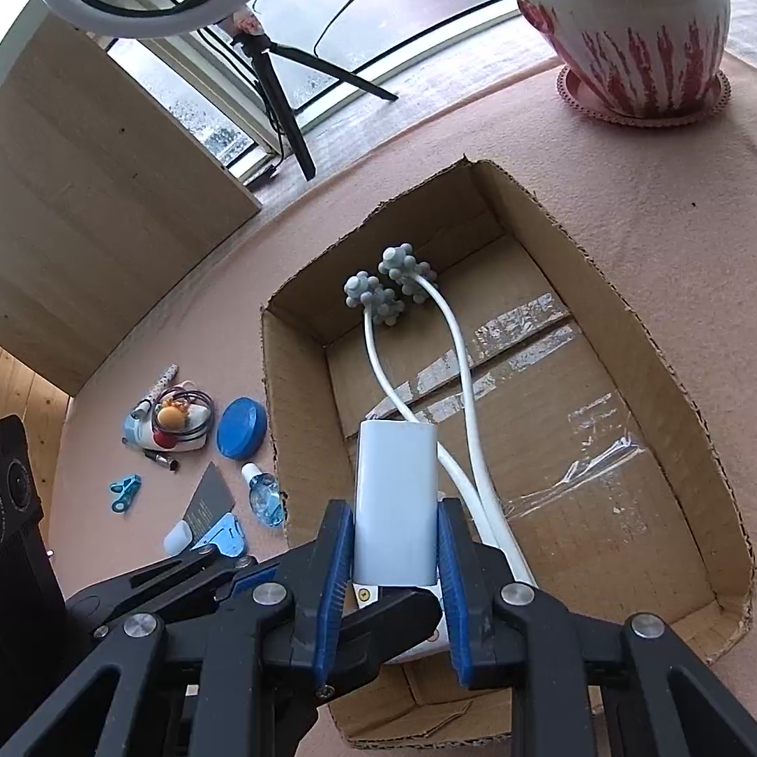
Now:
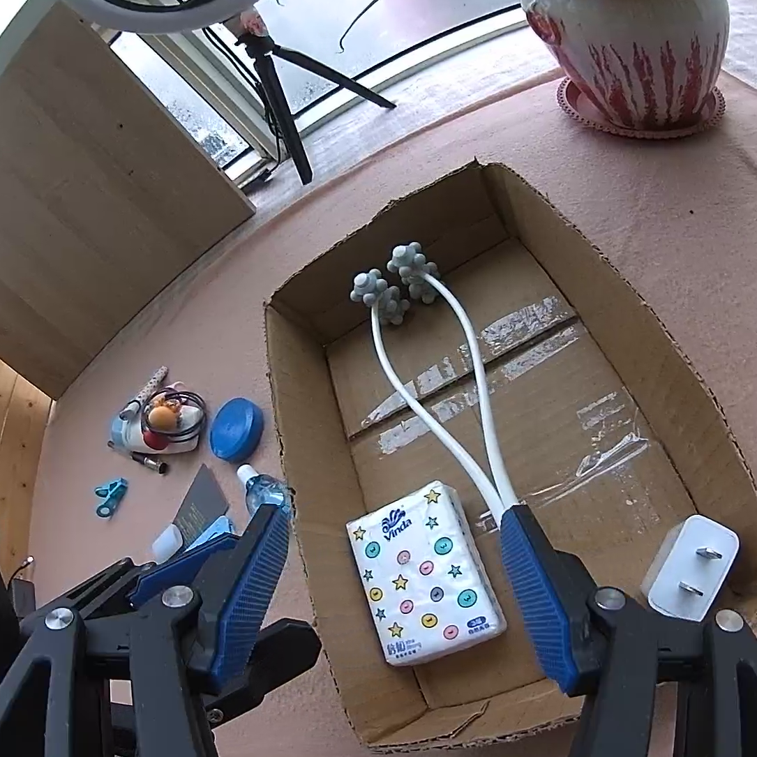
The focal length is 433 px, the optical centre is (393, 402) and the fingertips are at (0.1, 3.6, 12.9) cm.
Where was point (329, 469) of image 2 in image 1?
[324, 473]
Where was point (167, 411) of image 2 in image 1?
[176, 411]
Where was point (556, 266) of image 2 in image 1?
[548, 264]
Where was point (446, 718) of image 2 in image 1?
[429, 716]
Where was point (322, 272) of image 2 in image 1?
[316, 276]
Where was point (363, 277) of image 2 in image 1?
[354, 280]
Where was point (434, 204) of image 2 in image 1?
[424, 204]
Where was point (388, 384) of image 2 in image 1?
[380, 388]
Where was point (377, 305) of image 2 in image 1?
[370, 307]
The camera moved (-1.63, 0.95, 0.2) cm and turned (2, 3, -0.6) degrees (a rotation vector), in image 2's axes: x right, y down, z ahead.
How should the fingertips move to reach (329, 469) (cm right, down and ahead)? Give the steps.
Same point in image 1: (324, 473)
Lens distortion: small
Corrected for the turn = (324, 473) rotated by (-2, -3, 0.6) degrees = (299, 489)
Shift in x = 299 − 329 = -30 px
Pixels from centre = 299 − 393 = -94 px
Depth = (focal length × move right − pixels from centre × move ahead) / shift = (433 × (-1.63) − (-94) × 0.2) / (-30) = (-705.79 − (-18.8)) / (-30) = -686.99 / (-30) = 22.9 cm
Right of the camera = (x − centre x) × depth / focal length = (329 − 393) × 22.9 / 433 = -3.4 cm
Down from the camera = (y − centre y) × depth / focal length = (469 − 402) × 22.9 / 433 = 3.5 cm
From the fingertips = (right, down, depth) − fingertips = (-3.4, 3.5, 22.9) − (0.1, 3.6, 12.9) = (-3.5, -0.1, 10.0) cm
Would the fingertips close on that exact spot? no
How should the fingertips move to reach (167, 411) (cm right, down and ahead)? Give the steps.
Same point in image 1: (176, 411)
Lens distortion: significant, but it mostly cancels in the depth
Corrected for the turn = (176, 411) rotated by (-2, -3, 0.6) degrees = (146, 424)
Shift in x = 146 − 167 = -21 px
Pixels from centre = 146 − 393 = -247 px
Depth = (focal length × move right − pixels from centre × move ahead) / shift = (433 × (-1.63) − (-247) × 0.2) / (-21) = (-705.79 − (-49.4)) / (-21) = -656.39 / (-21) = 31.3 cm
Right of the camera ≈ -18.0 cm
Down from the camera ≈ 0.8 cm
From the fingertips = (right, down, depth) − fingertips = (-18.0, 0.8, 31.3) − (0.1, 3.6, 12.9) = (-18.1, -2.8, 18.4) cm
Would the fingertips close on that exact spot? no
